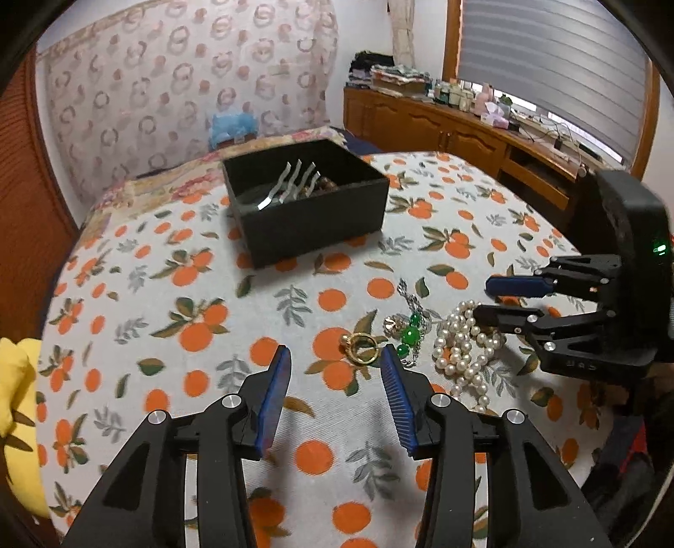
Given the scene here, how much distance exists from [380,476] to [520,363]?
0.133 meters

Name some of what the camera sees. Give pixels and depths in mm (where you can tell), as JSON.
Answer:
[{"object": "wooden cabinet", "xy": [442, 131], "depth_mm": 1223}, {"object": "pearl necklace", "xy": [464, 350]}, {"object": "black open box", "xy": [312, 219], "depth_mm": 198}, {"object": "gold ring", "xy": [361, 347]}, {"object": "green-stone silver bracelet", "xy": [410, 333]}, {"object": "silver hair comb", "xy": [287, 186]}]

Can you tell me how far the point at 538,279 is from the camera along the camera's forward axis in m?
0.159

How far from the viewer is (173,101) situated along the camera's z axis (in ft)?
3.993

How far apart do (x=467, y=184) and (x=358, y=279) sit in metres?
0.272

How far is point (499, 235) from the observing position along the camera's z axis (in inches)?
10.19

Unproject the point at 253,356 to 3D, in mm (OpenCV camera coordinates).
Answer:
(-54, 46, 159)

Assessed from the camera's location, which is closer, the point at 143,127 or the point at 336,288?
the point at 336,288

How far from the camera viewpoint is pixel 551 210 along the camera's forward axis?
88.2cm

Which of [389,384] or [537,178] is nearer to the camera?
[389,384]

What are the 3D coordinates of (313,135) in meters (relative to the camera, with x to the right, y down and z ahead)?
(-0.128, -0.838, 1.264)

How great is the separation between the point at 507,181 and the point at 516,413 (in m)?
1.429

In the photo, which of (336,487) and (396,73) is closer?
(336,487)

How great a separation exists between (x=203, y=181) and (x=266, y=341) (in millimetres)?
1075

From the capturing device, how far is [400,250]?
23.0 centimetres

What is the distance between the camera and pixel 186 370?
0.148 m

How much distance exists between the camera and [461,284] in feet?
0.677

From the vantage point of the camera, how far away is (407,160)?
14.61 inches
